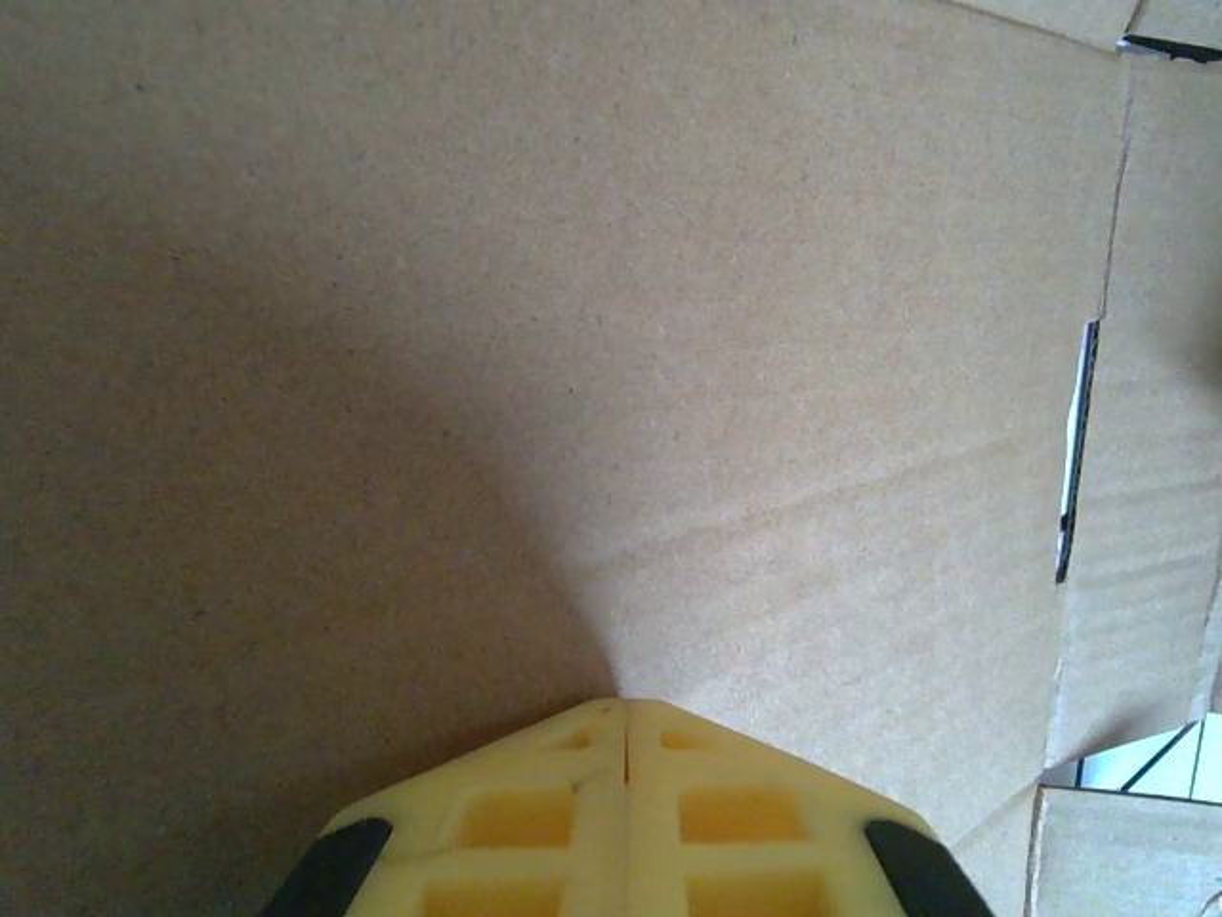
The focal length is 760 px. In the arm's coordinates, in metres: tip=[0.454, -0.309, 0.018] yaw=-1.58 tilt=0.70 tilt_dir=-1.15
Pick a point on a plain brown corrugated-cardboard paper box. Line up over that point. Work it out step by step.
Plain brown corrugated-cardboard paper box: at (485, 363)
Going straight down, the gripper lands at: (598, 723)
Gap right in the image ≈ -0.015 m
Gap up in the image ≈ 0.046 m
Image right, in the arm's axes = (cos(yaw), sin(yaw)) = (cos(-1.58), sin(-1.58)) = (-0.009, -1.000)
Image up, in the arm's axes = (-sin(yaw), cos(yaw)) = (1.000, -0.009)
Move = gap right × image right + gap up × image up = -0.015 × (-0.009, -1.000) + 0.046 × (1.000, -0.009) = (0.046, 0.015) m
New position = tip + move = (0.454, -0.309) + (0.046, 0.015) = (0.500, -0.294) m
Distance to move = √(0.046² + 0.015²) = 0.048 m
Lined up to begin with (within 0.02 m)? 0.048 ≥ 0.02, so no
